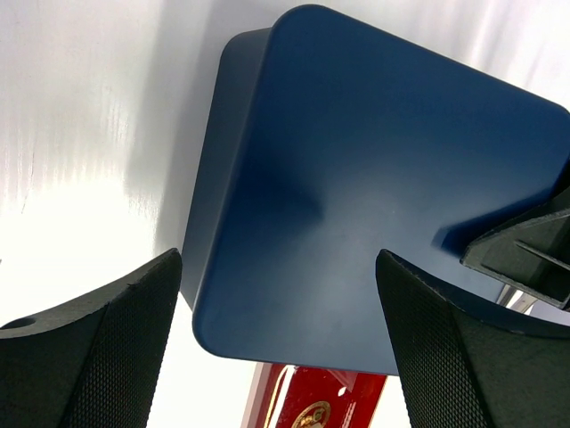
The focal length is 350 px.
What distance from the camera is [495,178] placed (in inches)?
7.53

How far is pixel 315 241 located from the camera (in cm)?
16.9

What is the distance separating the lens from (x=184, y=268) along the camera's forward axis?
0.211 meters

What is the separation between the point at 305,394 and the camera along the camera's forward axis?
1.183 feet

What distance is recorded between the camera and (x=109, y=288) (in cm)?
10.1

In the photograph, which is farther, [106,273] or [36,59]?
[106,273]

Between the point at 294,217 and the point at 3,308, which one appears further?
the point at 3,308

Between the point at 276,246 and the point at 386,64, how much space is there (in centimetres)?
9.4

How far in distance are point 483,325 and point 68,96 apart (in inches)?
7.84

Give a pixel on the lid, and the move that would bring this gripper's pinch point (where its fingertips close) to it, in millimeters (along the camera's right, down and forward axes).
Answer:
(374, 197), offset (47, -27, 21)

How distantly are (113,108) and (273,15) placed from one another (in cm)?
11.3

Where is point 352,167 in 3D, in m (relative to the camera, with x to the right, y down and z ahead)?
(0.031, -0.023, 0.162)

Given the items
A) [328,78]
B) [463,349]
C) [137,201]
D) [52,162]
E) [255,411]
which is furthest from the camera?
[255,411]

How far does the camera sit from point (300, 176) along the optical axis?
0.156 m

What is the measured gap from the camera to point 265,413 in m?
0.335

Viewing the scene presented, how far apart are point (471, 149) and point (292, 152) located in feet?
0.319

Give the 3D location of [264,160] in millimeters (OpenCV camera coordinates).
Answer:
(-9, -24, 150)

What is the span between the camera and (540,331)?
0.212ft
